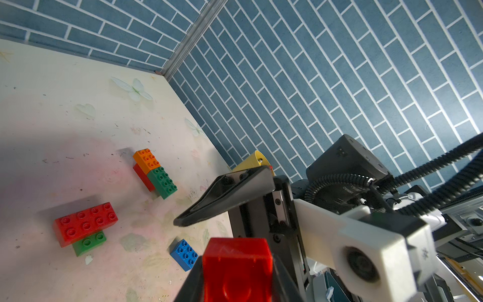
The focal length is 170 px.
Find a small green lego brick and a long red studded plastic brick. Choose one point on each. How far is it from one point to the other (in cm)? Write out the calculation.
Small green lego brick: pixel (158, 176), depth ≈ 36.0 cm
Long red studded plastic brick: pixel (83, 223), depth ≈ 23.3 cm
Difference in the image plane ≈ 6.8 cm
Depth difference = 36.0 - 23.3 = 12.7 cm
Total distance = sqrt(difference in the image plane^2 + depth difference^2) = sqrt(6.8^2 + 12.7^2) = 14.4 cm
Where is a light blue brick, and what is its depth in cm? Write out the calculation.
Position in the image: (386, 105)
Opposite edges: (383, 99), (402, 130)
Span in the image = sqrt((402 - 383)^2 + (130 - 99)^2) = 36 px
True span ≈ 11.4 cm
Distance = focal length * true span / span in the image = 170 * 11.4 / 36 = 53.8 cm
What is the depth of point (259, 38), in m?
0.601
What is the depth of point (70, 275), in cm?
22.4
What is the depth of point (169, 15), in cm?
52.8
